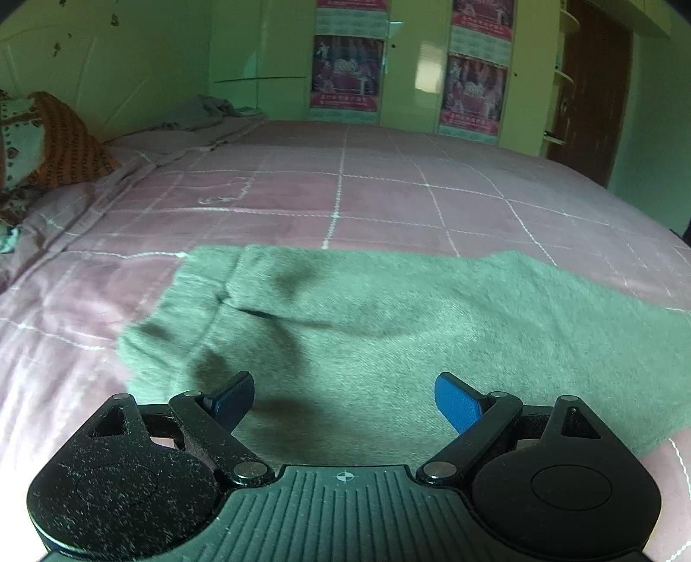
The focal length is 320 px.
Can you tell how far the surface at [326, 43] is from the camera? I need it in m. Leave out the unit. 1.358
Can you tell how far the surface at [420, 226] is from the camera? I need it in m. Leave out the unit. 0.416
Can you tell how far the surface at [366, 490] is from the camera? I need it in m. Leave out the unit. 0.056
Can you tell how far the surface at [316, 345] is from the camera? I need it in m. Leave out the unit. 0.206
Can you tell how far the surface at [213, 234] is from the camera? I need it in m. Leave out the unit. 0.367
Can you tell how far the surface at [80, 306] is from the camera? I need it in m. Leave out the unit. 0.237
